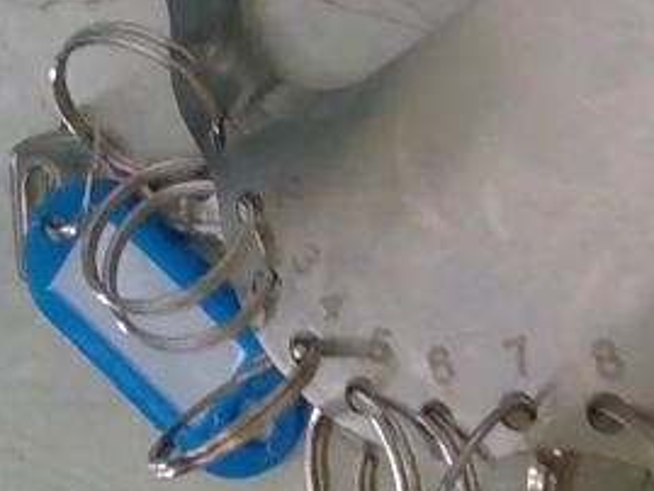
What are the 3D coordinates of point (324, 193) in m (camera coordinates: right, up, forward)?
(0.000, 0.006, 0.108)

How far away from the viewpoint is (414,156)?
101 mm

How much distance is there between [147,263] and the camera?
0.410 feet

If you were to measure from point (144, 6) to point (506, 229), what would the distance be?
0.063 meters

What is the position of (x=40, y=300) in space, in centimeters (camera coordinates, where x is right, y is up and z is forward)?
(-3.9, -0.8, 13.5)

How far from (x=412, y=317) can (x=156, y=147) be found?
4.8 centimetres

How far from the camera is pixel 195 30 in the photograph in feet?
0.415

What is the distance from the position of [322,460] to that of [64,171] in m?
0.056

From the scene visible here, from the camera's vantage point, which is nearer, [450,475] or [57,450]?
[450,475]

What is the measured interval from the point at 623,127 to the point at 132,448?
8.4cm

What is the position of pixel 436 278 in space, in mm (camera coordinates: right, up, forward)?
(12, -3, 101)

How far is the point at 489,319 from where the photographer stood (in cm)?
9.8

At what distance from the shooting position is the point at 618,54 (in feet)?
0.291

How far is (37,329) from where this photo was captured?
14.6cm

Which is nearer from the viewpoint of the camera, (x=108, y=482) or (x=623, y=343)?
(x=623, y=343)

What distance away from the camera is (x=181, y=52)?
0.128 metres

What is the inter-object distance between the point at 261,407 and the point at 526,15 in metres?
0.055

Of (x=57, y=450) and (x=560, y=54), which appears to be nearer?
(x=560, y=54)

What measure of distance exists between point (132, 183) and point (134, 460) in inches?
1.57

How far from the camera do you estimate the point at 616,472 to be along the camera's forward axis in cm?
9.8

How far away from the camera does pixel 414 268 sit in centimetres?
10.3
